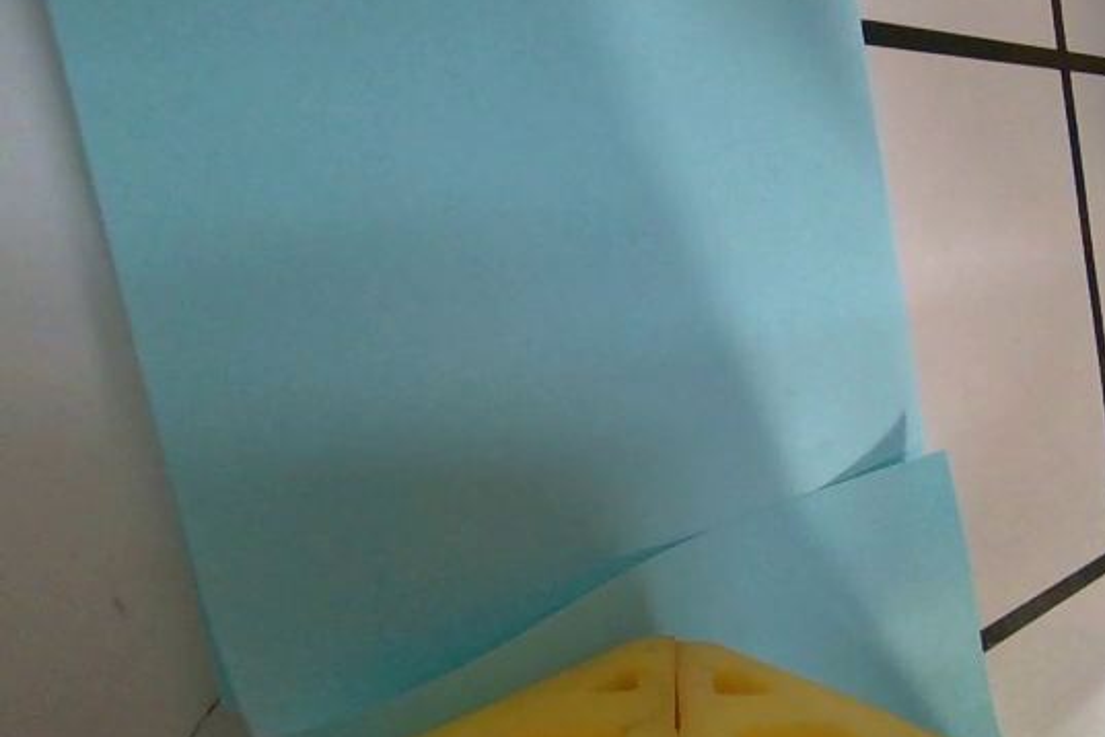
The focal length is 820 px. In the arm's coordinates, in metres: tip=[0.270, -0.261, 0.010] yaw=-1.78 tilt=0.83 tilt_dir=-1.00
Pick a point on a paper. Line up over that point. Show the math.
Paper: pixel (490, 186)
Where the gripper would land: (652, 679)
Error right in the image ≈ -0.022 m
Error up in the image ≈ 0.055 m
Image right, in the arm's axes = (cos(yaw), sin(yaw)) = (cos(-1.78), sin(-1.78)) = (-0.208, -0.978)
Image up, in the arm's axes = (-sin(yaw), cos(yaw)) = (0.978, -0.208)
Move = error right × image right + error up × image up = -0.022 × (-0.208, -0.978) + 0.055 × (0.978, -0.208) = (0.058, 0.010) m
New position = tip + move = (0.270, -0.261) + (0.058, 0.010) = (0.328, -0.251) m
Distance to move = √(0.058² + 0.010²) = 0.059 m
Lined up already (within 0.02 m)? 0.059 ≥ 0.02, so no
